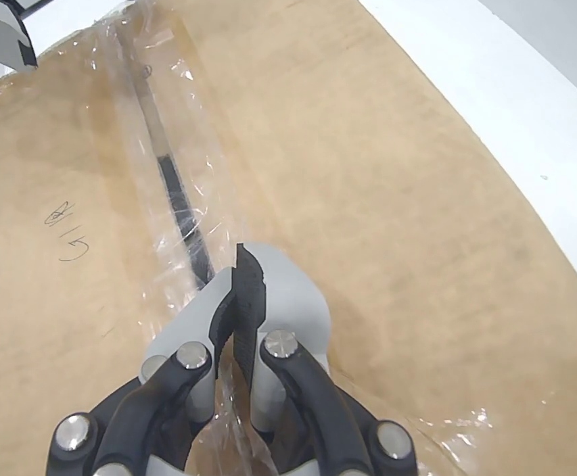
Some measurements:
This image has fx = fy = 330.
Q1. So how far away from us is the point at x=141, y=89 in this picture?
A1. 18.3 cm.

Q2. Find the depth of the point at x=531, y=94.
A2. 33.0 cm.

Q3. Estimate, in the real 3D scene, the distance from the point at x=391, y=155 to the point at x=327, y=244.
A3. 5.0 cm.

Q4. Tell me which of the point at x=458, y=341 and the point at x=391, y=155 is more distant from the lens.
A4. The point at x=391, y=155.

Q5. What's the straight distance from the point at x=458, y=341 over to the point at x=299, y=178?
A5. 9.4 cm.

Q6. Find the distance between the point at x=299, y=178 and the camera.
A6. 15.6 cm.

